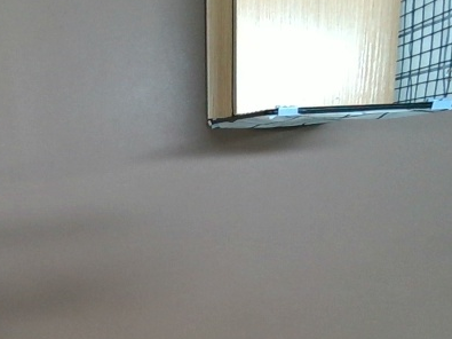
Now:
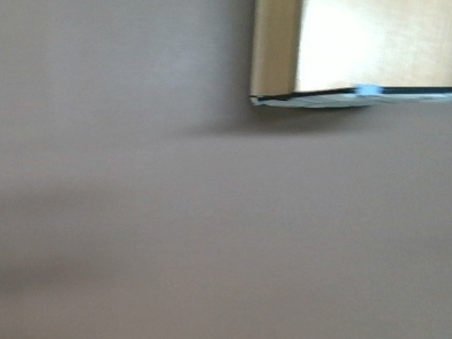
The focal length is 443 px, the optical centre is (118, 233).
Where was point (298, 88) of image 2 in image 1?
[237, 111]
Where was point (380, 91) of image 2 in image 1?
[301, 111]
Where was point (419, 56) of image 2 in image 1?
[349, 76]
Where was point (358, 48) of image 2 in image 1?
[291, 71]
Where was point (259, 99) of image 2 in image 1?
[213, 121]
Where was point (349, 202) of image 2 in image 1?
[312, 216]
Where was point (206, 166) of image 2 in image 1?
[170, 188]
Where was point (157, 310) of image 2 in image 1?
[131, 330]
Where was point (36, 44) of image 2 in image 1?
[1, 80]
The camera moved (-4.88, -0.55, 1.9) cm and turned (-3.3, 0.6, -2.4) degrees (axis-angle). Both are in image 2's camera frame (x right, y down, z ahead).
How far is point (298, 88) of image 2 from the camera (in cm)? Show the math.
Same point in image 1: (237, 111)
Lens distortion: small
Corrected for the turn = (237, 111) rotated by (3.3, -0.6, 2.4) degrees = (240, 89)
Parallax in x = 240 - 298 = -58 px
Pixels from centre = 240 - 118 = 122 px
Depth = (focal length * move right - pixels from centre * move ahead) / parallax = (443 * (-4.88) - 122 * 1.9) / (-58) = (-2161.84 - 231.8) / (-58) = -2393.64 / (-58) = 41.3 cm
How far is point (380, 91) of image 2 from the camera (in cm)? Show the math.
Same point in image 1: (301, 111)
Lens distortion: small
Corrected for the turn = (301, 111) rotated by (3.3, -0.6, 2.4) degrees = (304, 92)
Parallax in x = 304 - 380 = -76 px
Pixels from centre = 304 - 118 = 186 px
Depth = (focal length * move right - pixels from centre * move ahead) / parallax = (443 * (-4.88) - 186 * 1.9) / (-76) = (-2161.84 - 353.4) / (-76) = -2515.24 / (-76) = 33.1 cm
